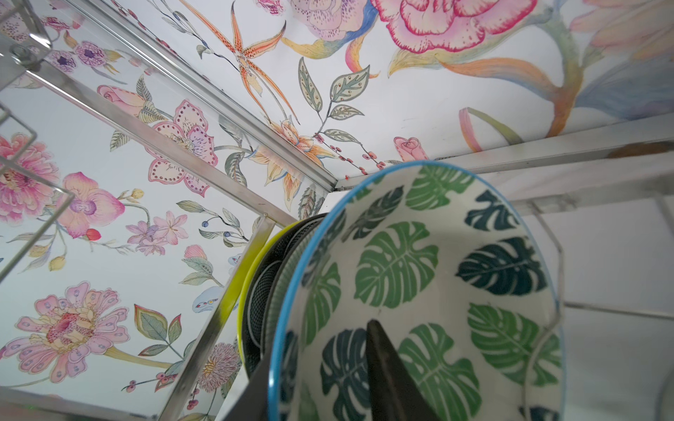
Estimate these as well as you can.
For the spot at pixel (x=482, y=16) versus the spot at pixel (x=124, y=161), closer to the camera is the spot at pixel (x=482, y=16).
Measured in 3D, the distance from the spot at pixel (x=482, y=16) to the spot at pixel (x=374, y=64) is 106 mm.
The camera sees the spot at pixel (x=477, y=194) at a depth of 104 mm.
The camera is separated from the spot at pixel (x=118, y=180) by 439 mm.
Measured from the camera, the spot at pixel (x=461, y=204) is 107 mm away.
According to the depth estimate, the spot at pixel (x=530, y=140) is 236 mm from the camera.
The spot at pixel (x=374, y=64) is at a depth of 259 mm.
